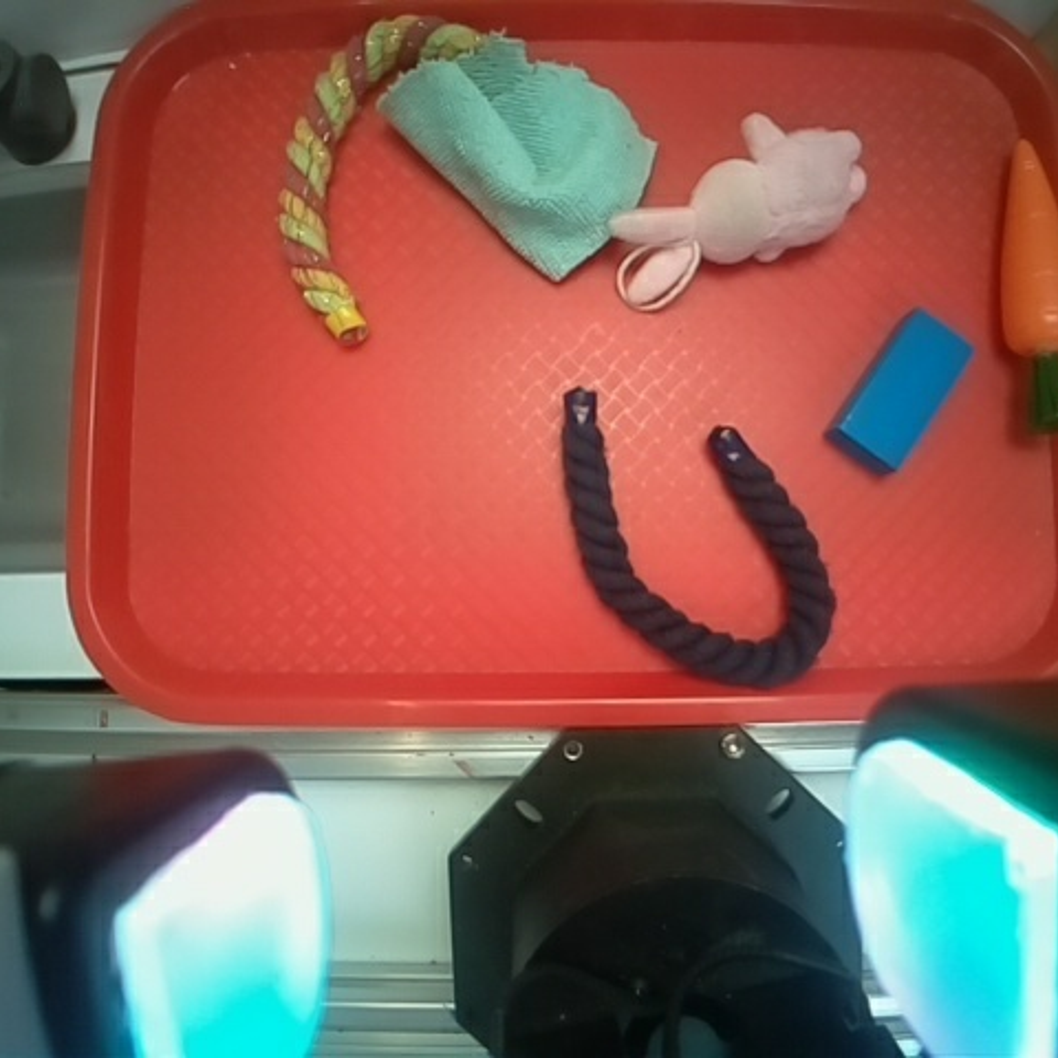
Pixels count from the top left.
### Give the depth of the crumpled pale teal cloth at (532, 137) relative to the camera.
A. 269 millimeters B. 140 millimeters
A.

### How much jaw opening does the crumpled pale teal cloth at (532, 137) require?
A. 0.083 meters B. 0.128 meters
A.

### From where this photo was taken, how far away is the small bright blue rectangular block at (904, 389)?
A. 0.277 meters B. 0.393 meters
A.

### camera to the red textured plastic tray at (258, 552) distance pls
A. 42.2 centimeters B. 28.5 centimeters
B.

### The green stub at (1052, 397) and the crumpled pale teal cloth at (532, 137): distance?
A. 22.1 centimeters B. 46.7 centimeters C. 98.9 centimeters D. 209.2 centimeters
A.

